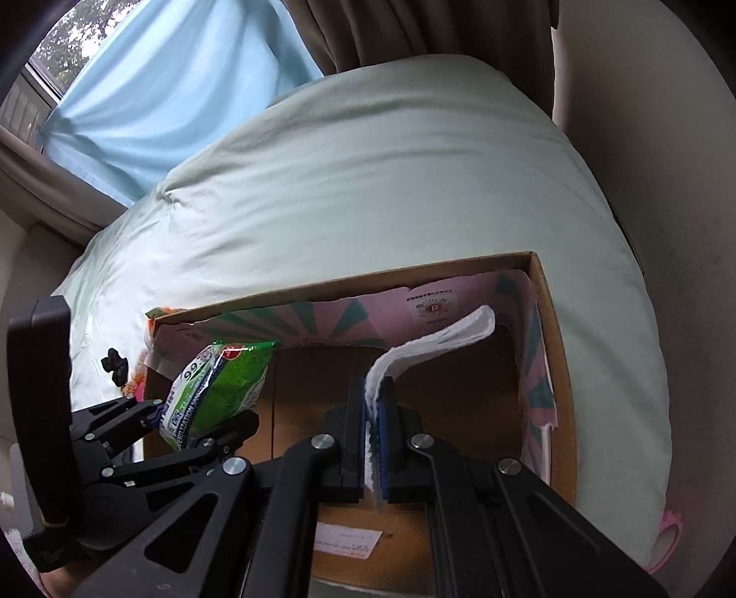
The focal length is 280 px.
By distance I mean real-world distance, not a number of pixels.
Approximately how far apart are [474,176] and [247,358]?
0.28 meters

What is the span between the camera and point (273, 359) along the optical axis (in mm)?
263

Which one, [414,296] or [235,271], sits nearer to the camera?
[414,296]

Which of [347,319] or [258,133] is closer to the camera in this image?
[347,319]

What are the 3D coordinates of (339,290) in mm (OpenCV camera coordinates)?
(-16, -13, 156)

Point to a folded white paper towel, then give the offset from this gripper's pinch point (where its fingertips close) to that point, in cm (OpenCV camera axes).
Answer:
(437, 338), offset (2.9, -2.6, -0.8)

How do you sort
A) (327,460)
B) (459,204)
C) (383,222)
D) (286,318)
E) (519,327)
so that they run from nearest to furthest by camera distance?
(327,460) → (519,327) → (286,318) → (459,204) → (383,222)

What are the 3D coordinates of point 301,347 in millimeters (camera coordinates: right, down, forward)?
(-60, 29, 246)

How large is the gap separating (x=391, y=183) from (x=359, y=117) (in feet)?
0.59

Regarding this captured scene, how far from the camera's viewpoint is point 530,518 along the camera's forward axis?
42mm

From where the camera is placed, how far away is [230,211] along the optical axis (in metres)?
0.40

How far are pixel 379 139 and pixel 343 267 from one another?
203 mm

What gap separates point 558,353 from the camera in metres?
0.10

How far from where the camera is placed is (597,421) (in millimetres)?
151

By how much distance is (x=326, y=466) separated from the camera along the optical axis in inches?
2.73

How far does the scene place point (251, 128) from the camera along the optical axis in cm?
42.7

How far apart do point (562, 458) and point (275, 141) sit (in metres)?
0.56

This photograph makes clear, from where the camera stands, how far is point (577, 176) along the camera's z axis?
21.9 cm
